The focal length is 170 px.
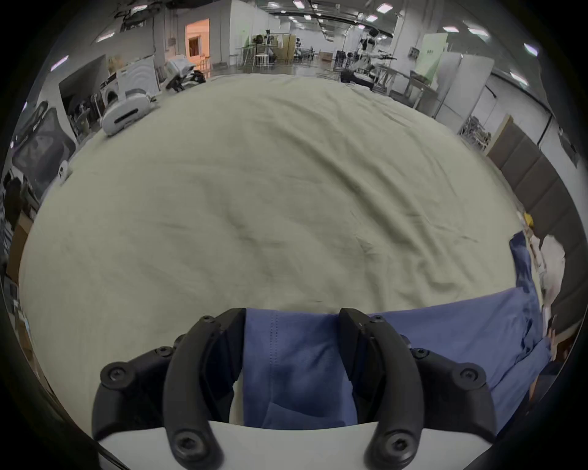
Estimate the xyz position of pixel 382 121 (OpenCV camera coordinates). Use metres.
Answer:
(0.186, -0.241, 0.286)

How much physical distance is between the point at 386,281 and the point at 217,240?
0.407ft

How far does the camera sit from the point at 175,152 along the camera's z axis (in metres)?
0.17

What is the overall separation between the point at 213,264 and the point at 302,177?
0.11 metres

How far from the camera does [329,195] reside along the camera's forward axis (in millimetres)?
147

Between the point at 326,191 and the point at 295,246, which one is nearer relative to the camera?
the point at 295,246

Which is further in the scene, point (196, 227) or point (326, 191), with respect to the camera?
point (326, 191)

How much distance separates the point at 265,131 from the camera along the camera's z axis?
0.655 ft

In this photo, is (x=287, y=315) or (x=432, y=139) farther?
(x=432, y=139)

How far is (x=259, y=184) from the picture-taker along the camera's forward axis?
14.7cm

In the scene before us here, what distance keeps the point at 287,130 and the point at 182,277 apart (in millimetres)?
210

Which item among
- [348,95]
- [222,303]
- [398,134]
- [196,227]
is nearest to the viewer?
[222,303]

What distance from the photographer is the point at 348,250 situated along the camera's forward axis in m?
0.12

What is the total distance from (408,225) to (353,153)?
0.11 m

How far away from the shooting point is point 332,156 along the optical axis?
0.18 m

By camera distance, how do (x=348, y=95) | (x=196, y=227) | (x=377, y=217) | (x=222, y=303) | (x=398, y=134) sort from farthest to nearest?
1. (x=348, y=95)
2. (x=398, y=134)
3. (x=377, y=217)
4. (x=196, y=227)
5. (x=222, y=303)

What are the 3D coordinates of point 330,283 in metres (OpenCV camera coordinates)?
(0.023, 0.031, 0.108)

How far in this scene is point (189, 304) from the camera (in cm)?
9.1

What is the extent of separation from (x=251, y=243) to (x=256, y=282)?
0.03m

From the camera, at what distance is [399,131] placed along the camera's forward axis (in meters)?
0.28

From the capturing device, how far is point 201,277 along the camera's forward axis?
0.331 feet

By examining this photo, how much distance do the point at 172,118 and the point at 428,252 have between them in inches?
17.70

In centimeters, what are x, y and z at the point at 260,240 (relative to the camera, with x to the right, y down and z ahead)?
(-2.3, 0.4, 11.9)
